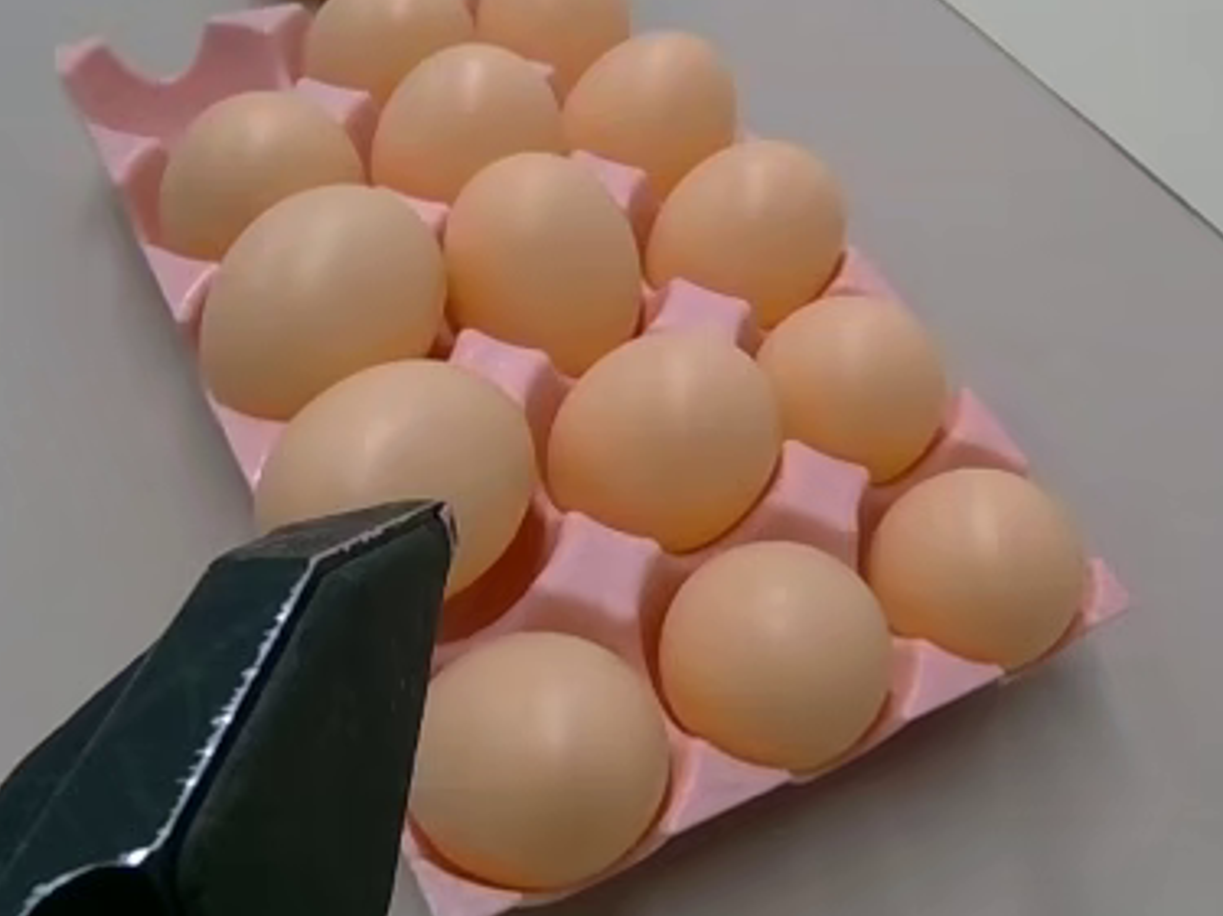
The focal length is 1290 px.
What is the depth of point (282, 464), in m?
0.21
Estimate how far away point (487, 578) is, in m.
0.23
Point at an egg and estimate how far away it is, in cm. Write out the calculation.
Pixel: (546, 757)
Endpoints: (541, 634), (541, 888)
Span in the image = 888 - 634 = 254 px
Actual span ~ 3.8 cm
Distance from the camera = focal length * actual span / span in the image = 1290 * 3.8 / 254 = 19.3 cm
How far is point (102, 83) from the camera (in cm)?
28.6
